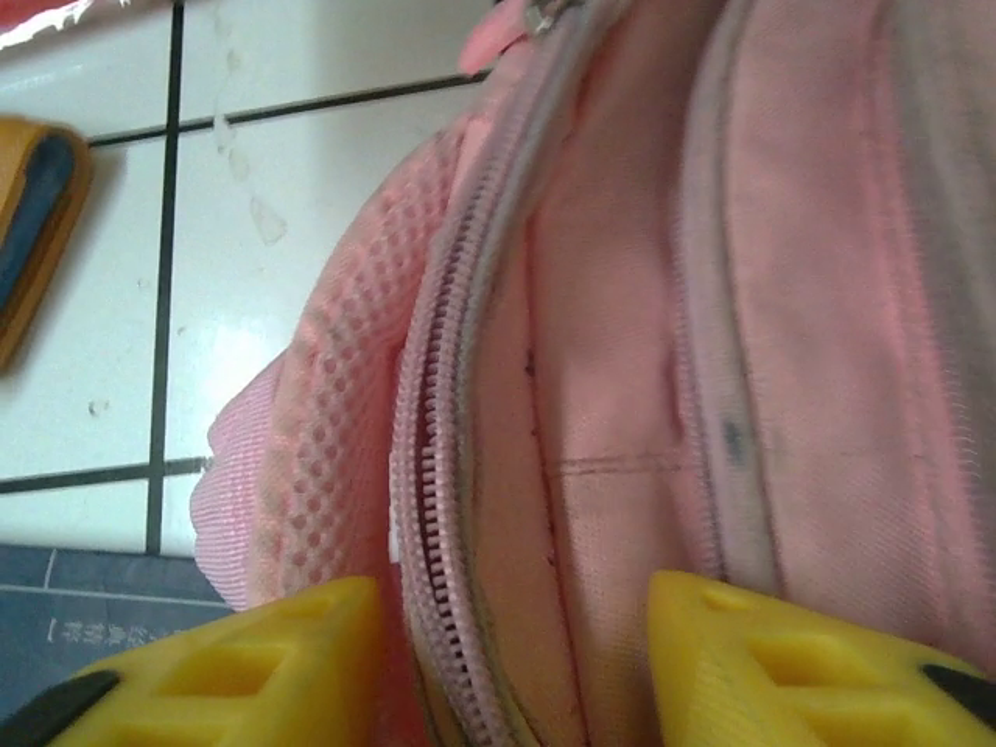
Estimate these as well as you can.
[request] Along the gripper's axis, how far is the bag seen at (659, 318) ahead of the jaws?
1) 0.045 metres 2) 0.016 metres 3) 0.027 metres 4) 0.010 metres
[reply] 3
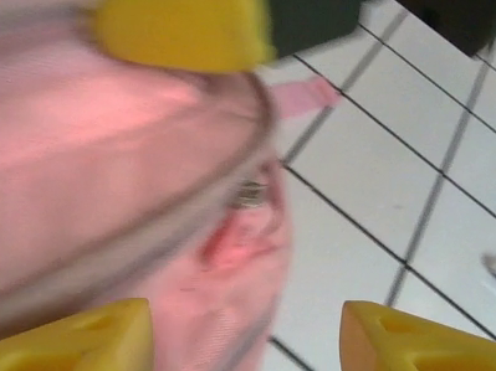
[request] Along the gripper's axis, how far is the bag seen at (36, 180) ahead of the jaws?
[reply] 0.020 metres
